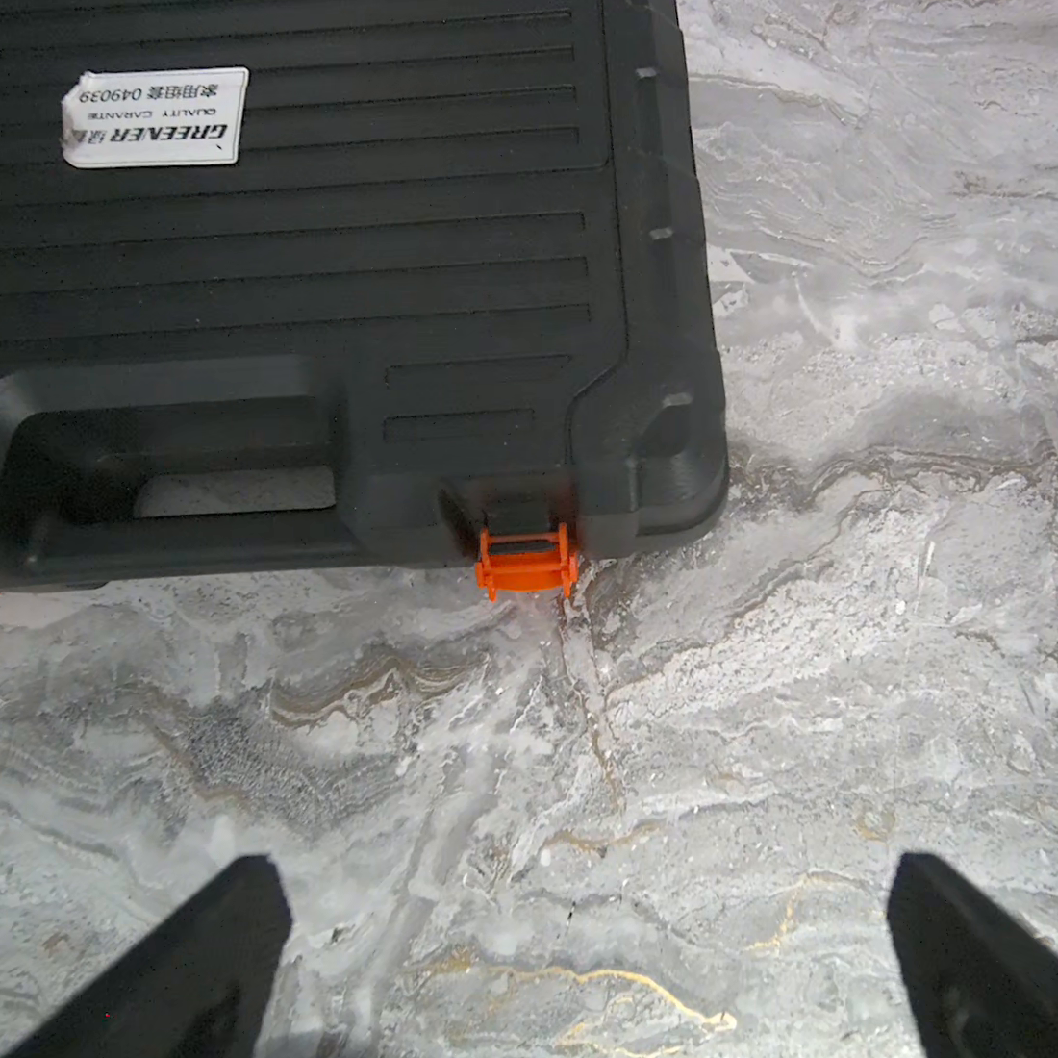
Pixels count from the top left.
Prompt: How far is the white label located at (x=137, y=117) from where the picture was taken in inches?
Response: 9.2 inches.

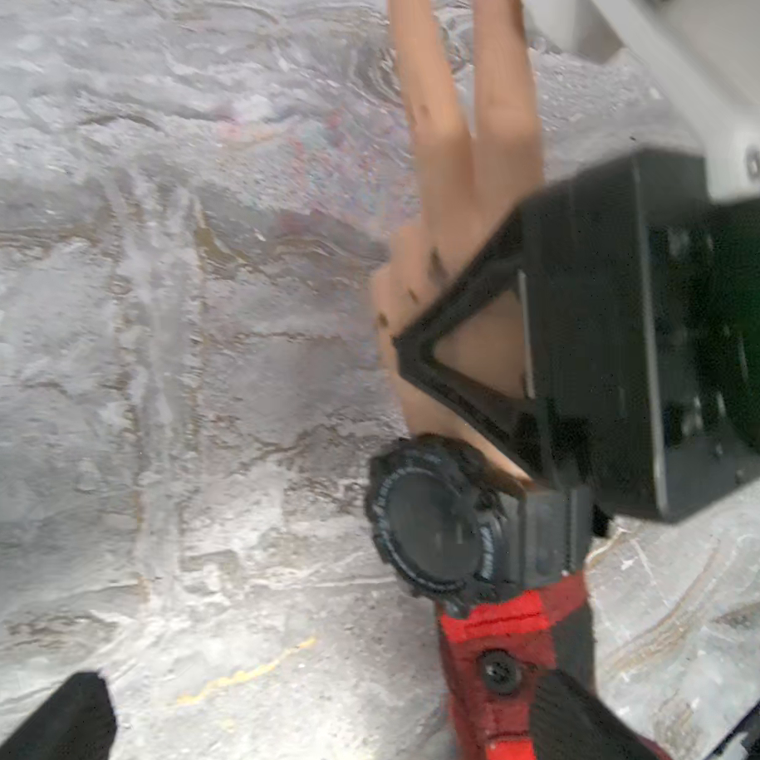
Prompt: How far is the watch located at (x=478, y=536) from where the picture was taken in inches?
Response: 7.1 inches.

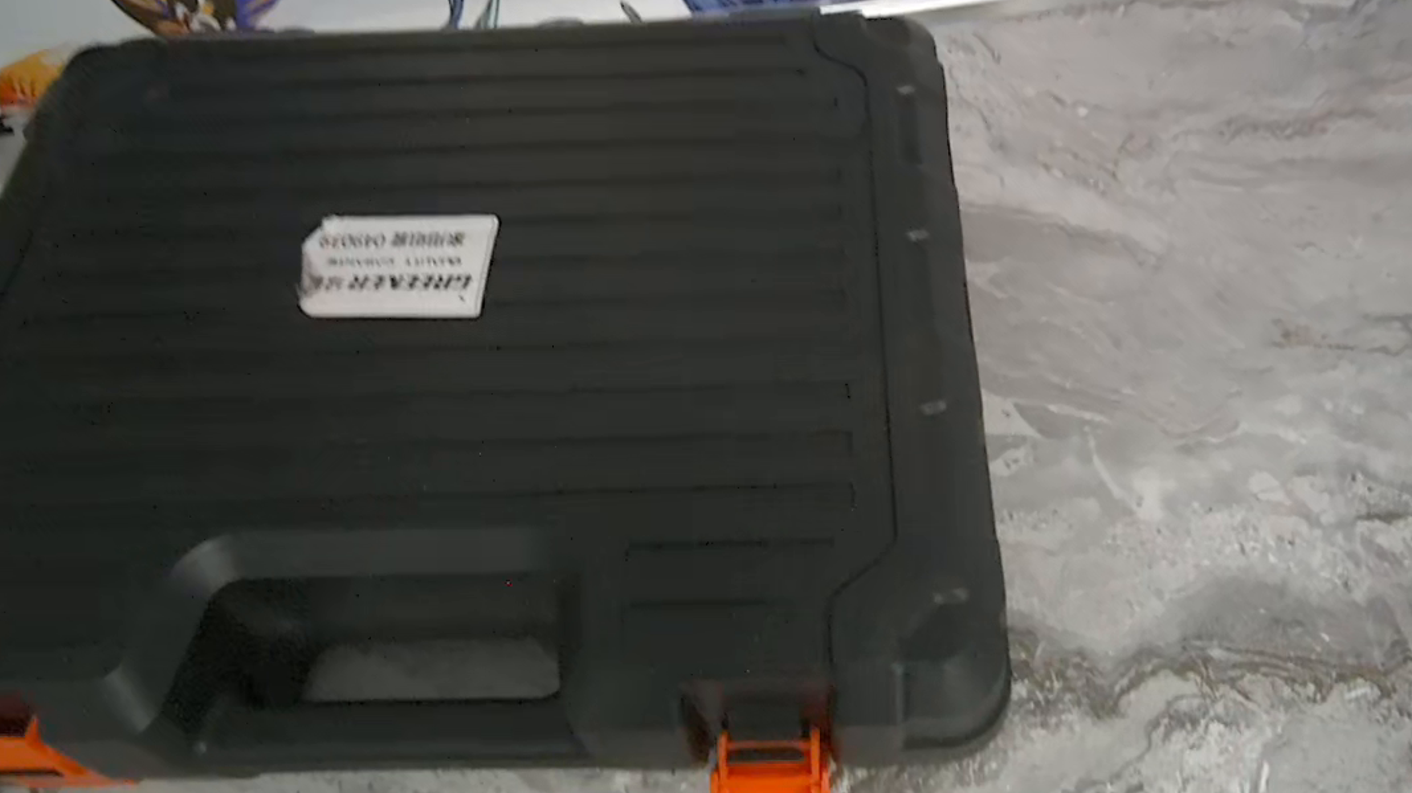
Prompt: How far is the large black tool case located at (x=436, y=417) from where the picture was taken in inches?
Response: 10.9 inches.

